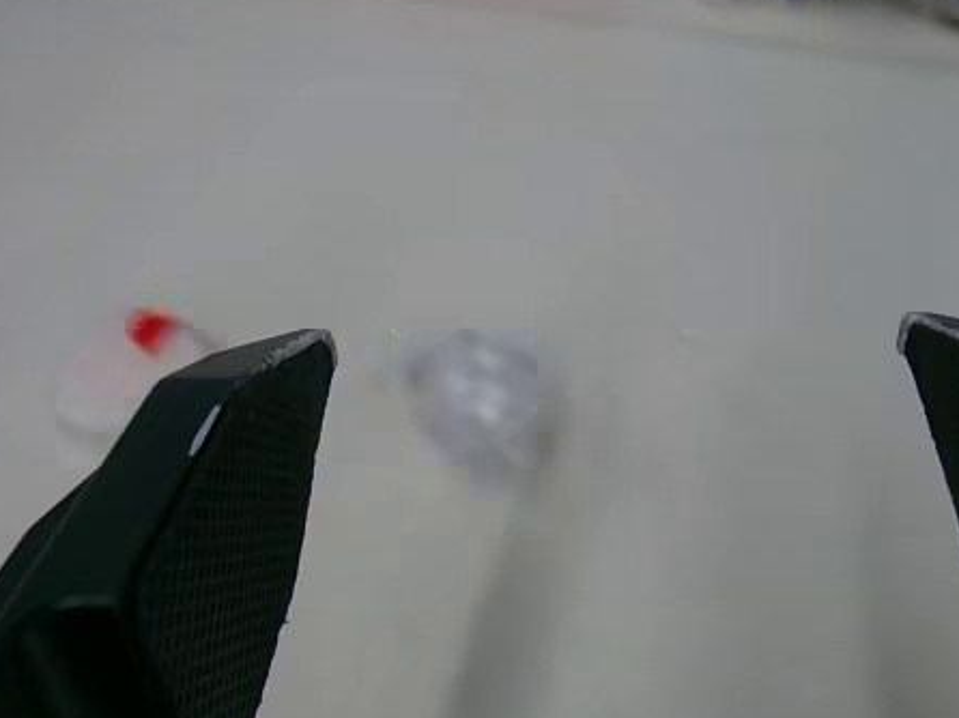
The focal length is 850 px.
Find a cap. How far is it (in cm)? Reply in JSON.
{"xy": [127, 379], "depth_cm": 20.9}
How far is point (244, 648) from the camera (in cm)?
7.2
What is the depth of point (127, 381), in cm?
20.8
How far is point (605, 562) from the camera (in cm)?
17.4
